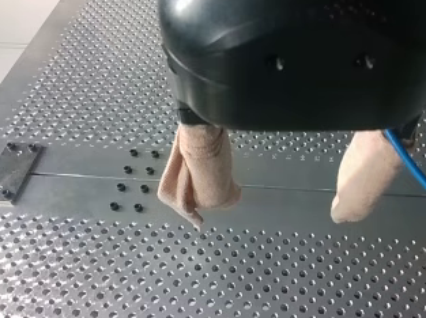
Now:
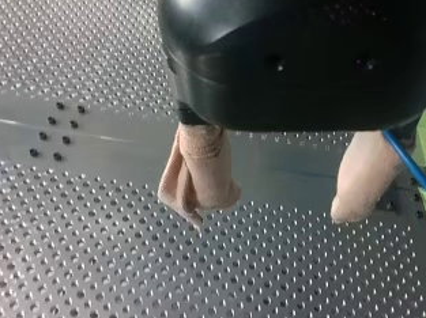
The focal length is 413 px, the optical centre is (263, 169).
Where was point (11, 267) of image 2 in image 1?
out of view
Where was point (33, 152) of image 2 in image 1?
[114, 206]
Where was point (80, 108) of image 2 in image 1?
[154, 152]
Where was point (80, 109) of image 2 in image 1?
[154, 154]
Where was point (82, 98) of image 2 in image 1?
[154, 142]
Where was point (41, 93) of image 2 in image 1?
[114, 141]
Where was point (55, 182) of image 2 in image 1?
[139, 236]
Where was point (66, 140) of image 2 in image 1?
[144, 189]
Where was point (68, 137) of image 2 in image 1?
[146, 186]
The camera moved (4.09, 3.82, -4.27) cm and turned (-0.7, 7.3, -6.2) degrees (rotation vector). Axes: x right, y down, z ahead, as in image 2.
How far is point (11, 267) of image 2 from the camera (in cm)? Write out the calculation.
Same point in image 1: out of view, so can't triangulate
Estimated depth ≈ 44.9 cm
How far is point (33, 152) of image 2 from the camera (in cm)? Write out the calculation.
Same point in image 1: (114, 206)
Lens distortion: small
With the camera's turn undone = (114, 206) rotated by (0.7, -7.3, 6.2) degrees = (48, 183)
Parallax in y = 183 - 152 = 31 px
Pixels from centre = 183 - 169 = 14 px
Depth = (focal length * move down - pixels from centre * move ahead) / parallax = (413 * 3.82 - 14 * (-4.27)) / 31 = (1577.66 - (-59.78)) / 31 = 1637.44 / 31 = 52.8 cm
